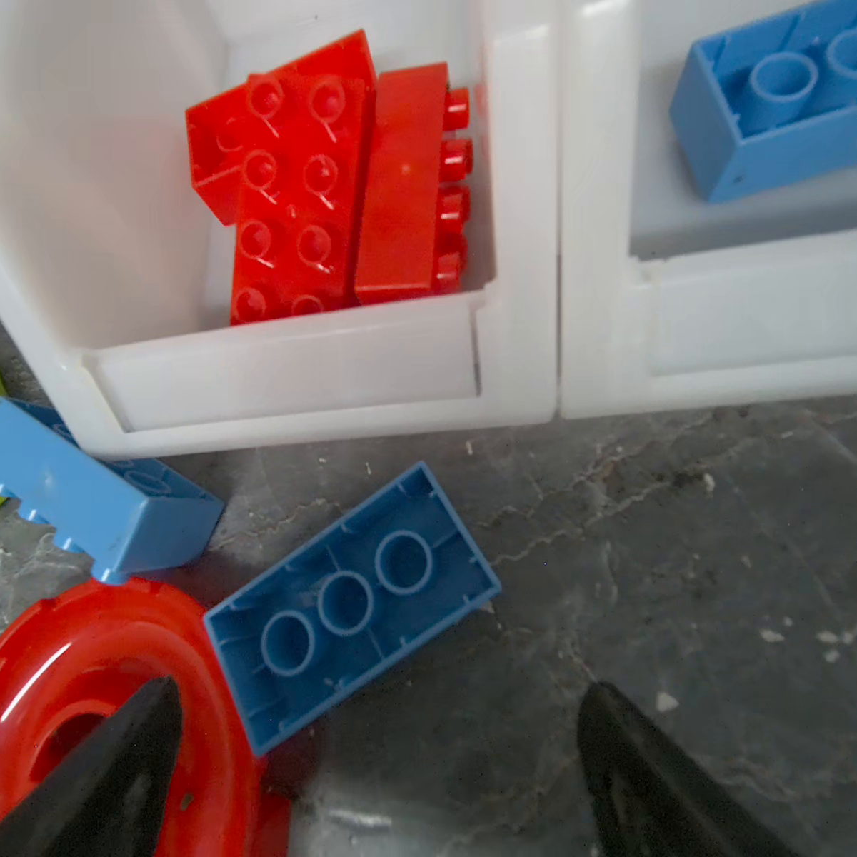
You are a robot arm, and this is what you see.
**If the image were cropped to keep only x < width / 2, would the part of the red bin at [290, 371] be cut out?
1: yes
2: no**
2: no

**The arm nudges the arch at [80, 688] directly toward the upturned blue brick at [353, 600]. In which image direction does the arch at [80, 688] move, left or right?
1: left
2: right**
2: right

**Sweeping your eyes across from the left edge, would the arch at [80, 688] be seen after or before the midpoint?
1: after
2: before**
2: before

